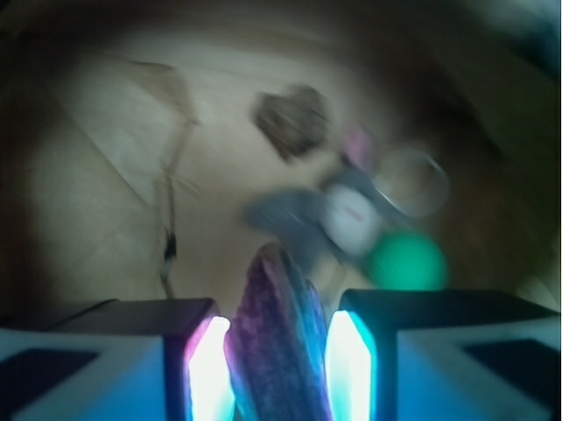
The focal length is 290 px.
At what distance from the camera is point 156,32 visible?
13.1 centimetres

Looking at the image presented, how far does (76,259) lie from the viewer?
158 millimetres

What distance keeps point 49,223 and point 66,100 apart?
0.066 metres

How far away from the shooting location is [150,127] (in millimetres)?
147

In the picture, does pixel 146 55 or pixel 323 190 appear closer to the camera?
pixel 146 55

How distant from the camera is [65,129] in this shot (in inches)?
5.55

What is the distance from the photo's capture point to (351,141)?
0.527 ft

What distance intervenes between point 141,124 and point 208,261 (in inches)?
3.28

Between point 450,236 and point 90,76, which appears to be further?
point 450,236

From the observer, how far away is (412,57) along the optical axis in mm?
147

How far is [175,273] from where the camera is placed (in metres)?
0.169

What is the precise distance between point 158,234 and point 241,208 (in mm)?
48

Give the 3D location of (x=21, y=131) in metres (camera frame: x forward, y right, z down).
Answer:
(0.137, -0.126, -0.043)

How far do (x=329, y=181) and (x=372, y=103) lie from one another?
0.049 metres

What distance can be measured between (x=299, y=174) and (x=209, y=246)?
0.066 m

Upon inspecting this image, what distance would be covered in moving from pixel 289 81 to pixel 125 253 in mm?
130

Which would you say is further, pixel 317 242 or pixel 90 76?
pixel 317 242

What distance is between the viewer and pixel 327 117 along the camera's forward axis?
15.7 centimetres

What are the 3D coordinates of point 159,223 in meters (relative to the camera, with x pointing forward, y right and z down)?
(0.160, -0.060, 0.005)

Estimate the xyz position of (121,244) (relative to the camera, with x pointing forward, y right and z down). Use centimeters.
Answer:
(16.0, -8.2, 1.7)

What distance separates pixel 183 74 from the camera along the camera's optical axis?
140 mm
